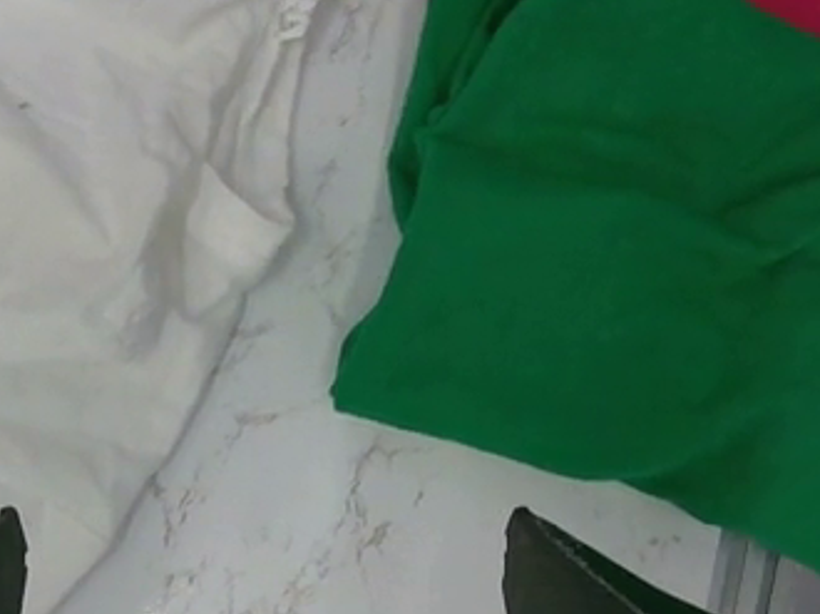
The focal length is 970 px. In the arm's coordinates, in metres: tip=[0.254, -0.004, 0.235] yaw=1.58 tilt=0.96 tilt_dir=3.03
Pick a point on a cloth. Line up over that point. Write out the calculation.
Cloth: pixel (701, 244)
Where the gripper would land: (166, 513)
Error right in the image ≈ 0.191 m
Error up in the image ≈ 0.097 m
Image right, in the arm's axes = (cos(yaw), sin(yaw)) = (cos(1.58), sin(1.58)) = (-0.009, 1.000)
Image up, in the arm's axes = (-sin(yaw), cos(yaw)) = (-1.000, -0.009)
Move = error right * image right + error up * image up = 0.191 * (-0.009, 1.000) + 0.097 * (-1.000, -0.009) = (-0.099, 0.190) m
Goal = tip + move = (0.254, -0.004) + (-0.099, 0.190) = (0.155, 0.186) m
Distance to move = sqrt((-0.099)^2 + 0.190^2) = 0.214 m
Lined up before the move (within 0.02 m)? 0.214 >= 0.02, so no
